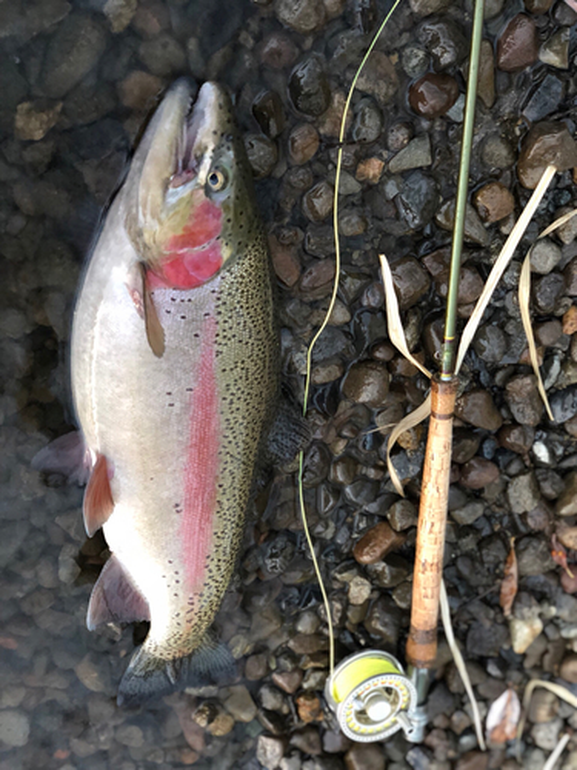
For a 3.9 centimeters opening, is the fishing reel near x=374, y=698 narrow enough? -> no
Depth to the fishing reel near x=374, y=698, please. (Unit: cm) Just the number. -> 62.9
